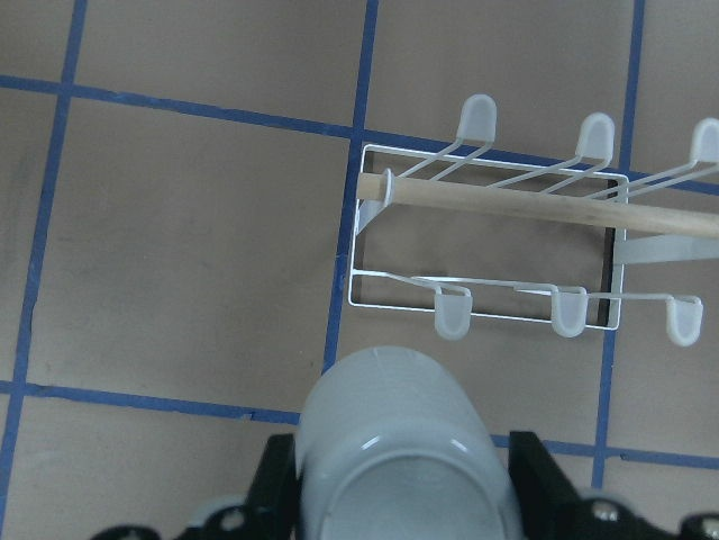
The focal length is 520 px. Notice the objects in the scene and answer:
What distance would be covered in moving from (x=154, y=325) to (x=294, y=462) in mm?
305

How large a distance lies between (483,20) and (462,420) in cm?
40.0

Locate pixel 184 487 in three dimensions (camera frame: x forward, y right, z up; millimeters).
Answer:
(408, -143, -174)

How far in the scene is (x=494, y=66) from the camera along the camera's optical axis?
0.444 m

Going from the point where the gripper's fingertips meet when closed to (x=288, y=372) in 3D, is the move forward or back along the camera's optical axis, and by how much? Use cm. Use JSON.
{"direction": "forward", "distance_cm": 25.9}

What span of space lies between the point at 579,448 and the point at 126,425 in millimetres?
369

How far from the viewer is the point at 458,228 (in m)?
0.435

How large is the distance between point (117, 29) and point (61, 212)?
154mm

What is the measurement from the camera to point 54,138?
41.1cm

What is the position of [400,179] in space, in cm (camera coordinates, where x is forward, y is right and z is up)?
(25.9, 1.7, 4.3)

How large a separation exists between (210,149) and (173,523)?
29.8 centimetres

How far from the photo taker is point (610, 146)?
285 mm

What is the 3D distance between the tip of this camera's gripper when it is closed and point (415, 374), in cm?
2.7

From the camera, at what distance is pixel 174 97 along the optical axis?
420 millimetres

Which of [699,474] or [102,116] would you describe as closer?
[102,116]

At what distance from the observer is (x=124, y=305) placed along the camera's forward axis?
410 mm

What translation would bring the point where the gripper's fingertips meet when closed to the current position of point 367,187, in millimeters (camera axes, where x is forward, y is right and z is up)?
(96, -10, 99)

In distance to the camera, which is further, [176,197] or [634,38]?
[634,38]

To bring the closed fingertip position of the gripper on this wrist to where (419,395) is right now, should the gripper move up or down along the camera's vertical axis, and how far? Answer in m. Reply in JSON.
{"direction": "up", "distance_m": 0.023}

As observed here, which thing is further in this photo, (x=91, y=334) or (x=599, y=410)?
(x=599, y=410)

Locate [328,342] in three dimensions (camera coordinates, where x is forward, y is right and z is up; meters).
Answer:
(0.422, -0.031, -0.062)

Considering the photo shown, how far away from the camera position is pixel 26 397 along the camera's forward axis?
401mm

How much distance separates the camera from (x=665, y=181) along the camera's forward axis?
45.2 cm

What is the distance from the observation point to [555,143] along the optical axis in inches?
17.54

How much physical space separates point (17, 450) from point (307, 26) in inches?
16.06
